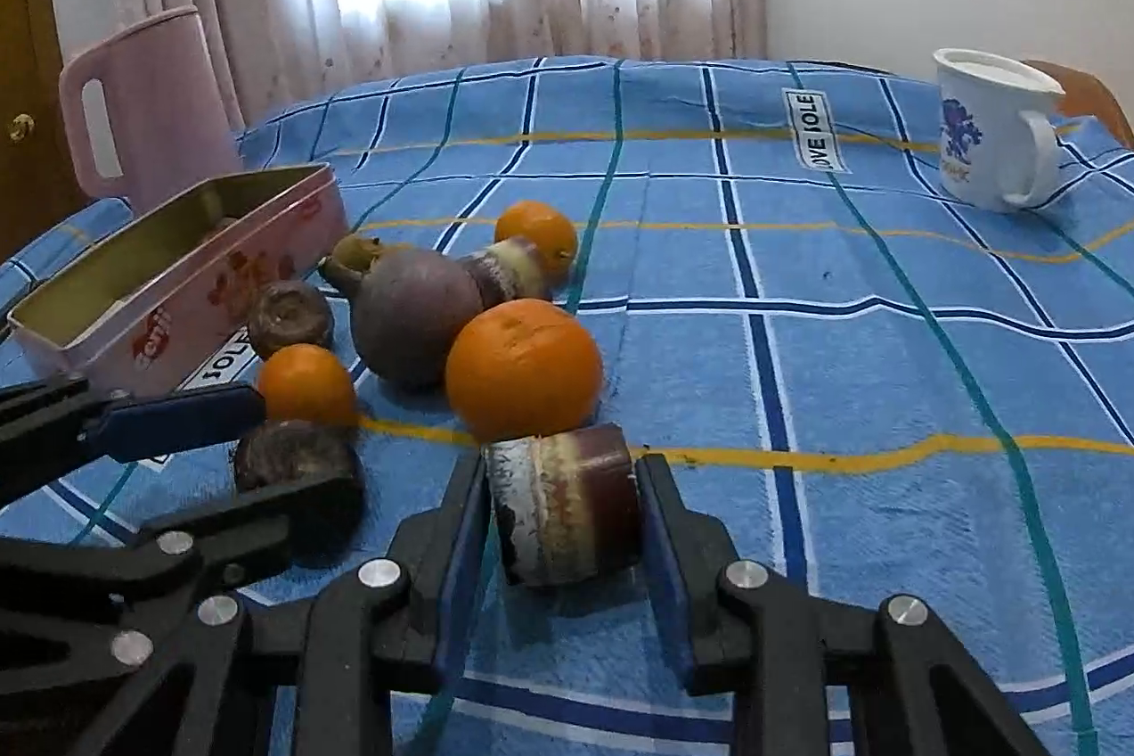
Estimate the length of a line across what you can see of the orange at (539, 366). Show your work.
Real size ≈ 4.6 cm
Opposite edges: (446, 377), (600, 359)
Apparent size = √((600 - 446)² + (377 - 359)²) = 155 px
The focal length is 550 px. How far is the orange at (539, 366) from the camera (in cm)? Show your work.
Distance = focal length · real size / apparent size = 550 · 4.6 / 155 = 16.3 cm
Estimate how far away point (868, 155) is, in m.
0.349
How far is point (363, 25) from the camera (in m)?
1.097
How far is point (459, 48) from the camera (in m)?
1.290
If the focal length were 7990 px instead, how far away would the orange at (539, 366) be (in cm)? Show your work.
Distance = focal length · real size / apparent size = 7990 · 4.6 / 155 = 237.1 cm
